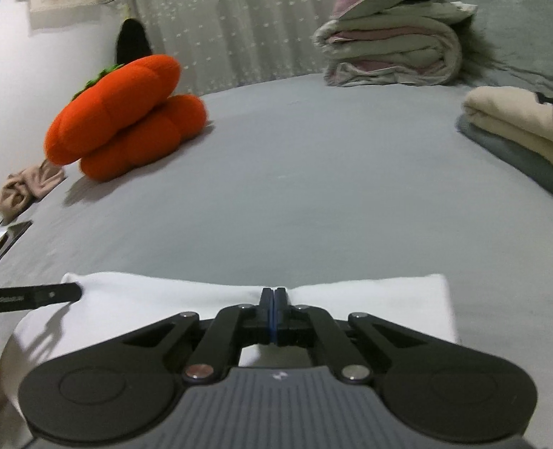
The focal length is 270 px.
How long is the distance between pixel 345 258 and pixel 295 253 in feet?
0.13

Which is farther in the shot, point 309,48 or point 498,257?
point 309,48

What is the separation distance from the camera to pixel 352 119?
433 mm

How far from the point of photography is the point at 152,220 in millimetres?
297

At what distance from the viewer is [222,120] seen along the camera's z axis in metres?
0.64

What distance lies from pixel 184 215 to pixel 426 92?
65.6 cm

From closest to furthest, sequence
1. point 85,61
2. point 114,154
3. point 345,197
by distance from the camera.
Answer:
point 345,197
point 114,154
point 85,61

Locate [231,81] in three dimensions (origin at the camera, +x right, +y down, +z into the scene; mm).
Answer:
(-377, -1206, 1988)

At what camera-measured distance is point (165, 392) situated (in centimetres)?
4.5

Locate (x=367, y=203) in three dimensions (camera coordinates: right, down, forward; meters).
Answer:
(0.082, -0.020, 0.229)

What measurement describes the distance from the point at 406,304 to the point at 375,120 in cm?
37.1

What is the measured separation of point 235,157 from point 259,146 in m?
0.04

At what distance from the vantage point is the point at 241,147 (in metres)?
0.42

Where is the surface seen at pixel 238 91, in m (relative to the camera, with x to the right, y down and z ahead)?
(-0.171, -0.605, 1.095)

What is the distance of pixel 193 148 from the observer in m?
0.49

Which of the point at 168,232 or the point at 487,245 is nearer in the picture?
the point at 487,245

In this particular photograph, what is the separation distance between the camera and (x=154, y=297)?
16.5 cm

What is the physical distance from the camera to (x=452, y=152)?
10.75 inches

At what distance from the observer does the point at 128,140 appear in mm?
426

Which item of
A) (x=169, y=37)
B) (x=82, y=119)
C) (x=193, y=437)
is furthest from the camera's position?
(x=169, y=37)

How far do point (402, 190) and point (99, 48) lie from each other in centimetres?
253.4

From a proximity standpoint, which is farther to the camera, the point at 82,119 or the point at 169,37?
the point at 169,37

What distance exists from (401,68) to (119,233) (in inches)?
34.17
